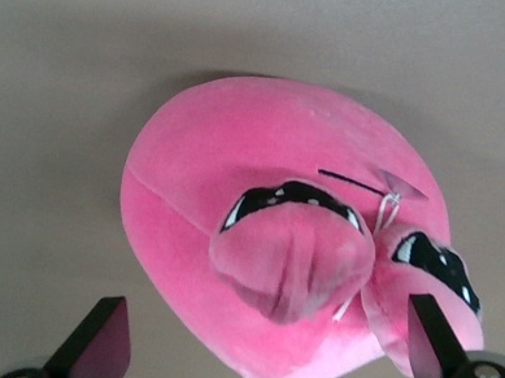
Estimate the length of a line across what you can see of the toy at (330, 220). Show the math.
Real size: about 14.3 cm
Edges: (153, 282), (437, 184)
Size in the image = sqrt((437 - 153)^2 + (282 - 184)^2) = 300 px
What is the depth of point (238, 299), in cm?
20.4
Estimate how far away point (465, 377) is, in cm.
10.5
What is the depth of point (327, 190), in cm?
19.4
